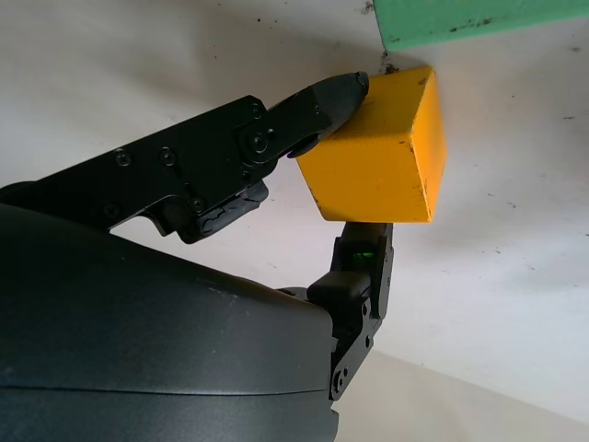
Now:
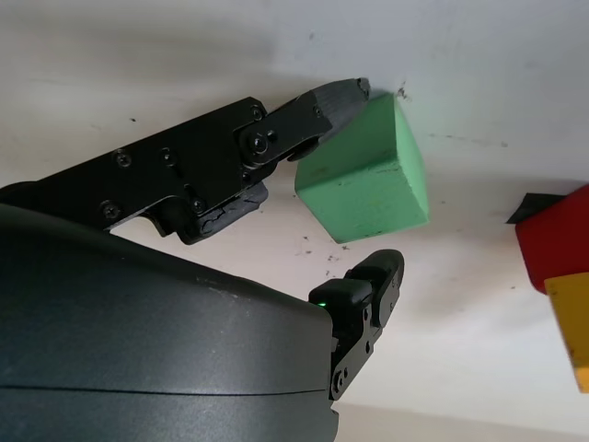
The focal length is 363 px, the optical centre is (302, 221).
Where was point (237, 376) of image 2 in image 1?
moved
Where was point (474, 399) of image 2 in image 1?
[461, 356]
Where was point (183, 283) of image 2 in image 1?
on the gripper
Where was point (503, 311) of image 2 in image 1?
[560, 268]
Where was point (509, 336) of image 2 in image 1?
[546, 301]
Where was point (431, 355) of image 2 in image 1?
[435, 302]
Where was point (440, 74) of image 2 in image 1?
out of view
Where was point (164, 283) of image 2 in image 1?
on the gripper
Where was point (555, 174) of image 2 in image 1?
out of view
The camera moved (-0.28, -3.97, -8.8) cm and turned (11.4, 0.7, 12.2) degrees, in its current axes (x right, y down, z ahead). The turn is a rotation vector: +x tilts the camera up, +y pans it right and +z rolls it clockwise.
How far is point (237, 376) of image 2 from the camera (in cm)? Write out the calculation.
Match in image 1: it moved, so can't triangulate
Estimated depth ≈ 7.0 cm
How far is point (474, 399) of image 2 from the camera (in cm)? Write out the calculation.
Match in image 1: (461, 356)
Lens distortion: small
Corrected for the turn = (461, 356) rotated by (-11.4, -0.7, -12.2) degrees = (505, 403)
Disparity in x = 505 − 474 = 31 px
Pixels from centre = 505 − 302 = 203 px
Depth = (focal length × move right − pixels from centre × move ahead) / disparity = (363 × (-0.28) − 203 × (-8.8)) / 31 = (-101.64 − (-1786.4)) / 31 = 1684.76 / 31 = 54.3 cm
